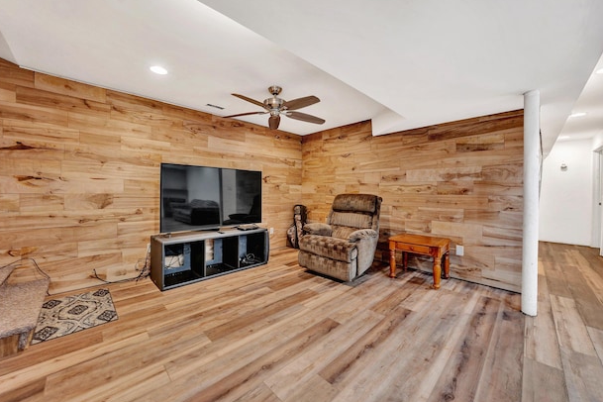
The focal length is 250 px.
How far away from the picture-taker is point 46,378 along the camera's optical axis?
58.2 inches

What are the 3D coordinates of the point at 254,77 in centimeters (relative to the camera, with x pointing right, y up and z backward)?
(-47, 126, -258)

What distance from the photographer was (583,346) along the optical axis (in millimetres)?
1803

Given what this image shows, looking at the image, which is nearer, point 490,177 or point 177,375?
point 177,375

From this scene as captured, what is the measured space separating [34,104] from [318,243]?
11.0 feet

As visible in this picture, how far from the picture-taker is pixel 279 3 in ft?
4.16

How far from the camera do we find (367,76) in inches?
81.4

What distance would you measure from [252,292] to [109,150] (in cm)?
236

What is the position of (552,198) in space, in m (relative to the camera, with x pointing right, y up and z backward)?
(5.51, 0.05, -5.46)

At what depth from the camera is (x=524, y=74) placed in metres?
1.97

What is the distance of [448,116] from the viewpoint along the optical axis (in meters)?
3.05

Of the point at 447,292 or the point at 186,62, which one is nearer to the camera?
the point at 186,62

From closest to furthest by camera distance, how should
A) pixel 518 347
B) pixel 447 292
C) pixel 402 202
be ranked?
pixel 518 347, pixel 447 292, pixel 402 202

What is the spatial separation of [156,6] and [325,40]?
1.09 m

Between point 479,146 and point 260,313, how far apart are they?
3.14 metres

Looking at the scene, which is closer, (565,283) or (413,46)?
(413,46)

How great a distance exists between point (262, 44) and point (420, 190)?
2727 mm

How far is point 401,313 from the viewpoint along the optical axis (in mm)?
2289

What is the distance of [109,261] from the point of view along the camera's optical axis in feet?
9.66

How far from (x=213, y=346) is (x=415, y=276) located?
8.49 feet

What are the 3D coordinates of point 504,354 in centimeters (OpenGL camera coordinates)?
(141, -107, -171)

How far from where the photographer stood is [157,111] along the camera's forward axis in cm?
329

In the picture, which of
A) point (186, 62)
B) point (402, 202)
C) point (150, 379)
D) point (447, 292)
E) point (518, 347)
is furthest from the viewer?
point (402, 202)
